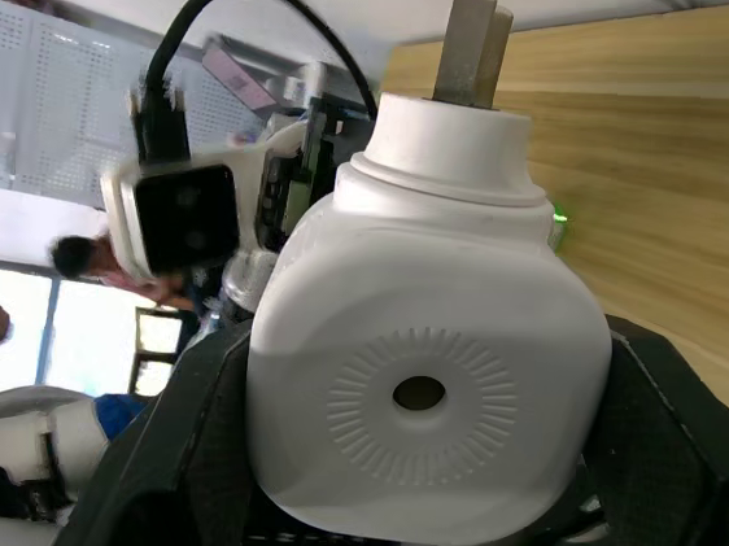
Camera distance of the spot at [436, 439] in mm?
Approximately 83 millimetres

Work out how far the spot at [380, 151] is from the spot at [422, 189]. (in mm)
Approximately 11 millimetres

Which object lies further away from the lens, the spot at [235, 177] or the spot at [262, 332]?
The spot at [235, 177]

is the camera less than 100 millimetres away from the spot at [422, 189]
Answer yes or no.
Yes

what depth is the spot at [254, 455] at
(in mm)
Approximately 84 millimetres

